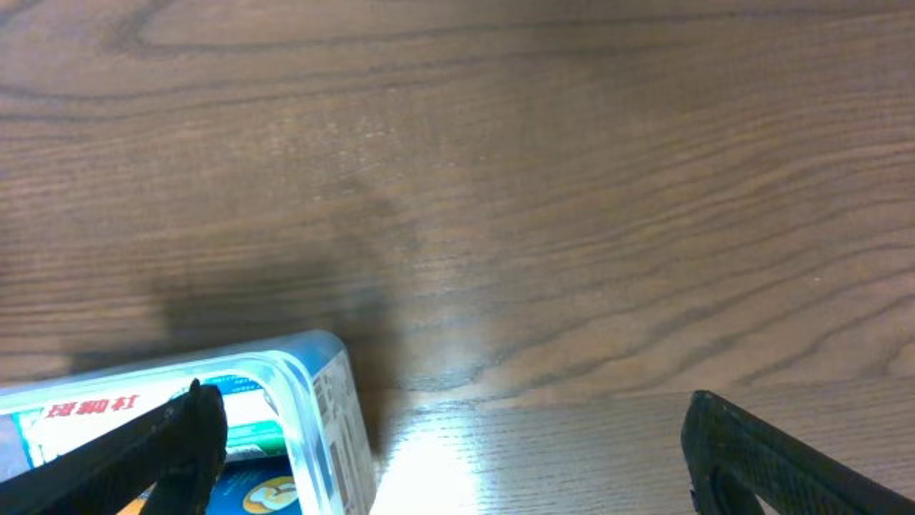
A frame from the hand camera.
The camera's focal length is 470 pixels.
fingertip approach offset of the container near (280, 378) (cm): 7.6
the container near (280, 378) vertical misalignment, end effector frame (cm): down: 5.0
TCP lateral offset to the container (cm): left: 6.9
